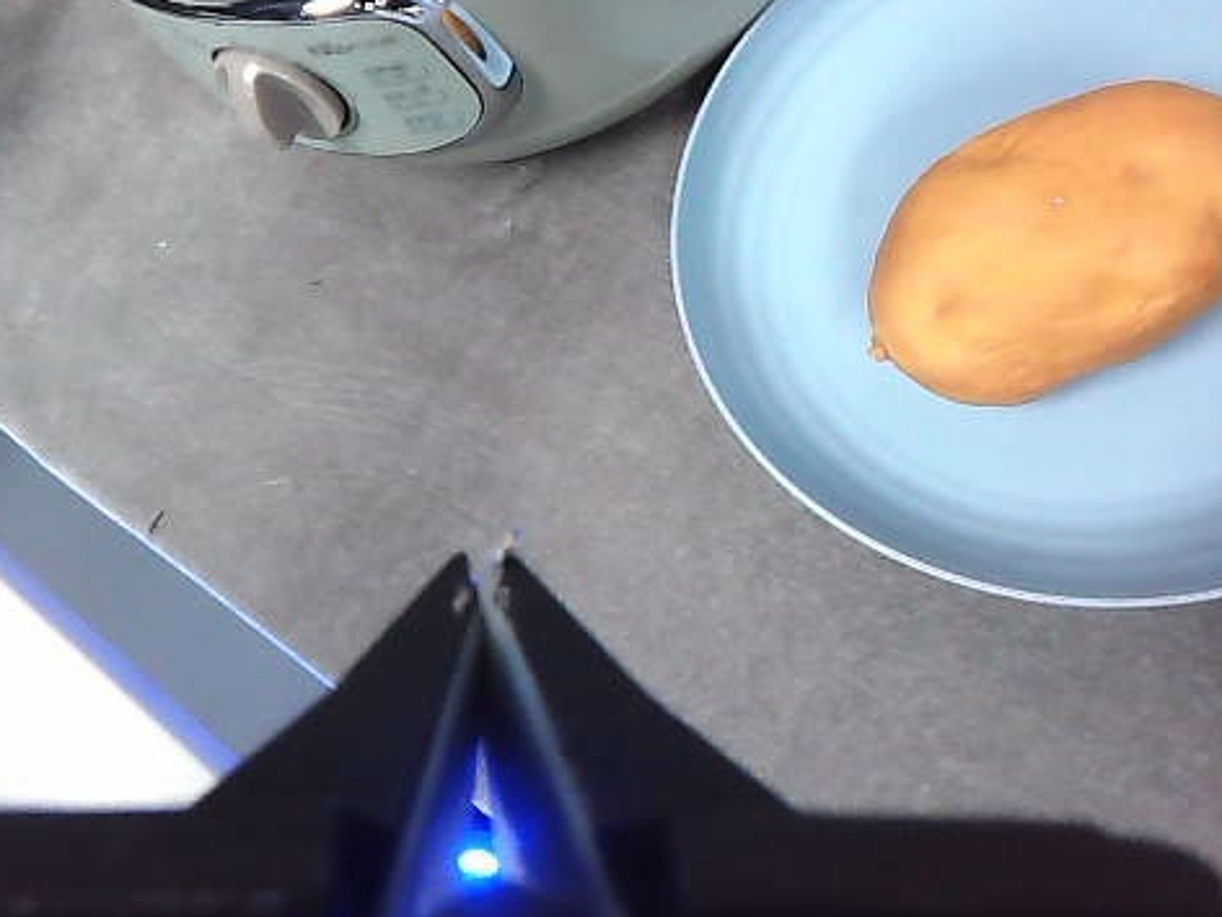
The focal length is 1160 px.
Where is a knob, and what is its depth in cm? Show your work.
Location: (270, 91)
Edges: (216, 55), (337, 135)
Size in pixels = sqrt((337 - 216)^2 + (135 - 55)^2) = 145 px
Actual size ≈ 3.8 cm
Depth = focal length * actual size / size in pixels = 1160 * 3.8 / 145 = 30.4 cm
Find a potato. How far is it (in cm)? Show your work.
Location: (1052, 247)
Edges: (1026, 114), (1125, 358)
Size in pixels = sqrt((1125 - 1026)^2 + (358 - 114)^2) = 263 px
Actual size ≈ 6.0 cm
Depth = focal length * actual size / size in pixels = 1160 * 6.0 / 263 = 26.5 cm
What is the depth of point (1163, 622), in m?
0.28
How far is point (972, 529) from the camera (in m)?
0.29
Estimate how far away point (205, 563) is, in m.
0.40
